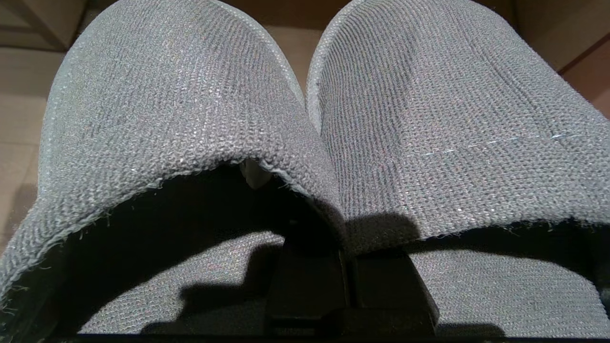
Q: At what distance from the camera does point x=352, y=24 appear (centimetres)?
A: 12.9 centimetres.
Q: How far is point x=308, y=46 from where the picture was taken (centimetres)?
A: 77.4 centimetres.
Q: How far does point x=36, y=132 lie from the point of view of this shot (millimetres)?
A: 686 millimetres.
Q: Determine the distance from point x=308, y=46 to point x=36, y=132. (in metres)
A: 0.659 metres.
